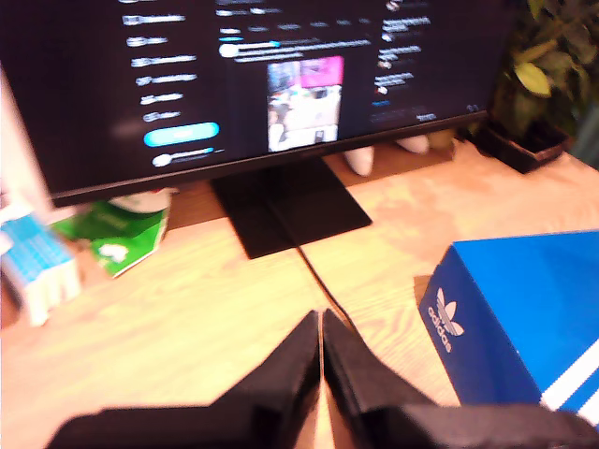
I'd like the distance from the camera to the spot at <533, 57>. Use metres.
About 0.593 m
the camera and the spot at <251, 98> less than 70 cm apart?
Yes
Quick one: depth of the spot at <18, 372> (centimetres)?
About 39.8 cm
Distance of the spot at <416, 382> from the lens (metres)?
About 0.430 m
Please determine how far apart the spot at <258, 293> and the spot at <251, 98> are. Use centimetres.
About 21.6 cm
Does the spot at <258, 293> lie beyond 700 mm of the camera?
No
